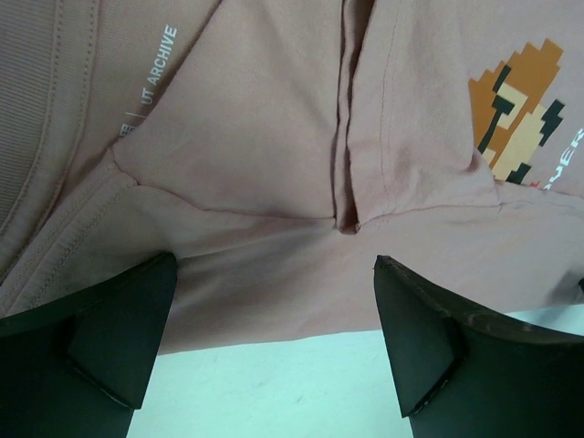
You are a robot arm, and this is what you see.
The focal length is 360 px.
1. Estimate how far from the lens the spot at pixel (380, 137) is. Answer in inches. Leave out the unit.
6.8
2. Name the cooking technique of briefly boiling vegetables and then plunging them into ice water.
Blanching
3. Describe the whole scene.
A dusty pink garment with small white lettering and a pixel-style orange, cream and dark green print lies folded on a pale, light-coloured surface. Two dark gripper fingers reach in from the bottom corners of the view, close to the garment's lower edge.
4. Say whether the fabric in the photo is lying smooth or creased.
Creased and folded over
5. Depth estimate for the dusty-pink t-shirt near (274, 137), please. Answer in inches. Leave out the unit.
5.8
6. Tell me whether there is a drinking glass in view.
No, there isn't.
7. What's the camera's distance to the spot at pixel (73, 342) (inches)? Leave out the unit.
3.2
